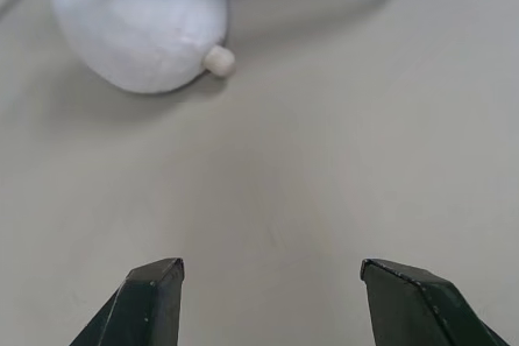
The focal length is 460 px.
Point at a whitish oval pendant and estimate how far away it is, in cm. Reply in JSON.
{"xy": [143, 12], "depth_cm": 19.8}
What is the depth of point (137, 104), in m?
0.24
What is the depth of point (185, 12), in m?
0.20
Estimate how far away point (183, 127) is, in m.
0.22
